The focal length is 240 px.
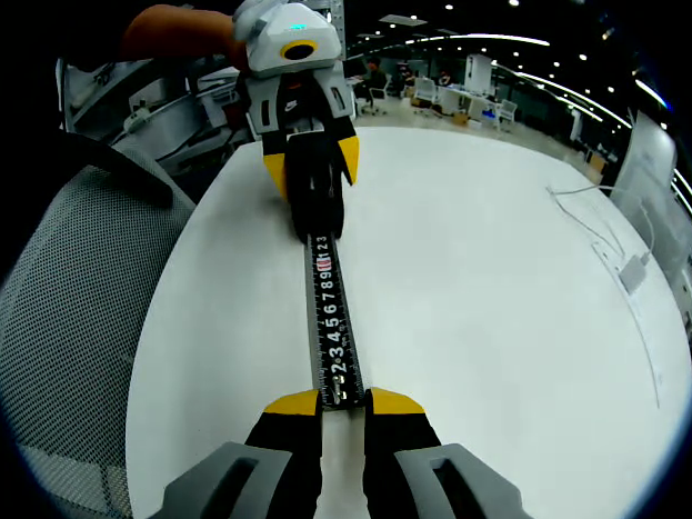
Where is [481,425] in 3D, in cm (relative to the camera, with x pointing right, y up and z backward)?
(8.2, -9.8, -9.8)

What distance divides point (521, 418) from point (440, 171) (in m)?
0.322

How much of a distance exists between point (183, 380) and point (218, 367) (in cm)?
3.1

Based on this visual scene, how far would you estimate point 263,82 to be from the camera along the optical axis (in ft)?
0.544

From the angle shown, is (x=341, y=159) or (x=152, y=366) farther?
(x=341, y=159)

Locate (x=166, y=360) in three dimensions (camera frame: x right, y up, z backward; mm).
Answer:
(-136, -74, -127)

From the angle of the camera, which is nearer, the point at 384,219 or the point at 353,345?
the point at 353,345

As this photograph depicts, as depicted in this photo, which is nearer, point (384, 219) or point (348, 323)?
point (348, 323)

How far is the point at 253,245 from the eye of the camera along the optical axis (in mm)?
211

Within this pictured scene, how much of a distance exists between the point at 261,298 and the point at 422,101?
4.546 m

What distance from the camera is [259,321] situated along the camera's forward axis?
15.4 centimetres

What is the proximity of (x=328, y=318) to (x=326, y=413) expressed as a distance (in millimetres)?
59

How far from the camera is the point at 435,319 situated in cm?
15.2

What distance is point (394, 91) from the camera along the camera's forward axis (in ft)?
11.897

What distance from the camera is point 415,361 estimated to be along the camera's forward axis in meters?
0.132

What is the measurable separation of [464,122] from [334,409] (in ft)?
14.105

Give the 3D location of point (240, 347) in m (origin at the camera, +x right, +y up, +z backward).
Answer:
(-0.072, -0.059, -0.140)

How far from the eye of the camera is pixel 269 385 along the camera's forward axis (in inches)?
4.83

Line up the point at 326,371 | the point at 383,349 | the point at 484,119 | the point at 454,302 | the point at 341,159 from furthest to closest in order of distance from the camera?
the point at 484,119 > the point at 341,159 > the point at 454,302 > the point at 383,349 > the point at 326,371

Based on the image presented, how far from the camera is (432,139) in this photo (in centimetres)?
43.7

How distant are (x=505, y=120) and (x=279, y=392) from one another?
5.216 m

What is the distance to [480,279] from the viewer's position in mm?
175

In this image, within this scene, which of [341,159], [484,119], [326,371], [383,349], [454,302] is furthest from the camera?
[484,119]
